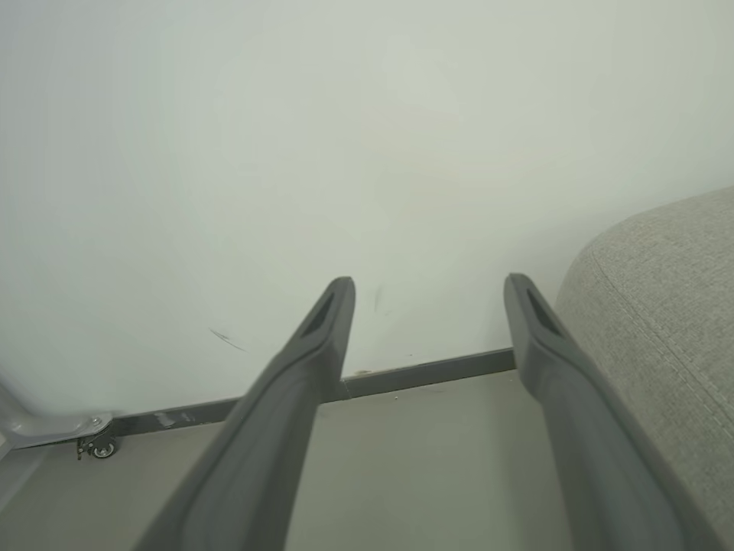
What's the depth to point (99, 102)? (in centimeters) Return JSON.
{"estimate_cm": 50.3}

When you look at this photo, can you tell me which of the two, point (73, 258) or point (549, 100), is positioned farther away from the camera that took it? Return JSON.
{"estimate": "point (73, 258)"}

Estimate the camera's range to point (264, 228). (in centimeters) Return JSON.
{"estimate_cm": 55.2}

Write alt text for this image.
Two grey gripper fingers reach toward a white wall with a dark baseboard, beside a piece of fabric-covered furniture.

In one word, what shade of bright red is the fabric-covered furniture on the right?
Grey

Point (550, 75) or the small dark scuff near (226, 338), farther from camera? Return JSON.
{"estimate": "small dark scuff near (226, 338)"}

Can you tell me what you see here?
My two gripper fingers are open in front of a scuffed white wall and a smooth floor, with rounded upholstered furniture on the right and a caster wheel at the lower left.

